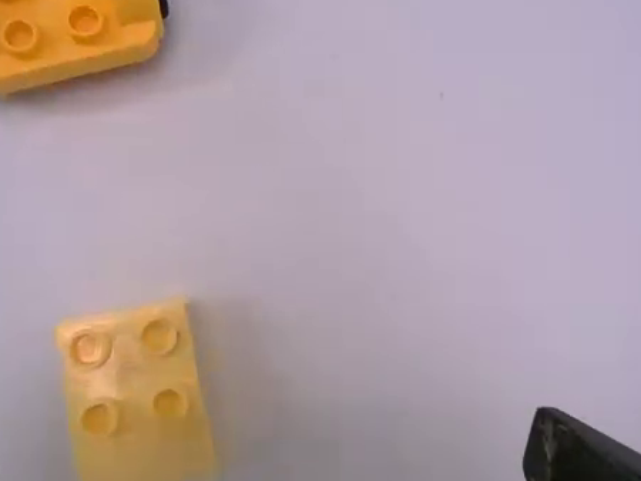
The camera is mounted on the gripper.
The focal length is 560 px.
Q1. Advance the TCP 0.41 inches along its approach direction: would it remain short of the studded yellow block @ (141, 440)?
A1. yep

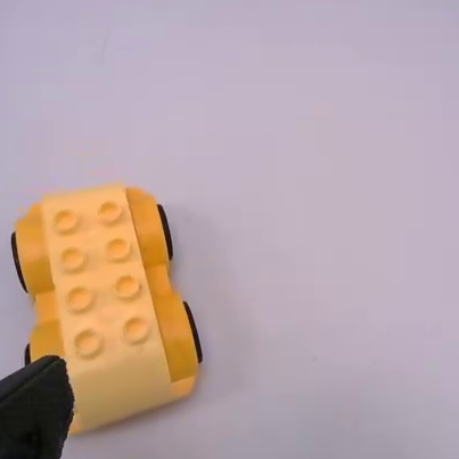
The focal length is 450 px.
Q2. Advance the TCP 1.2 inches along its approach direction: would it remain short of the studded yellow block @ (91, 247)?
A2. yep

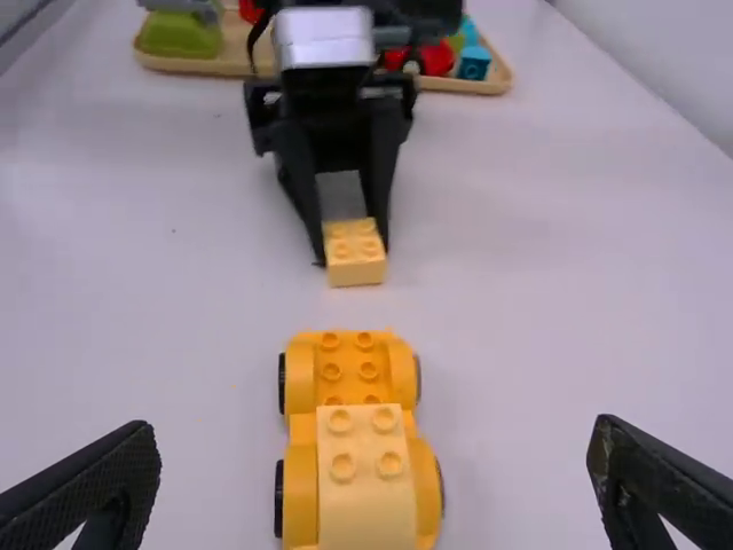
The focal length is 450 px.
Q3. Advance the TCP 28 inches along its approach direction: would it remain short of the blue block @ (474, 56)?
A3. nope

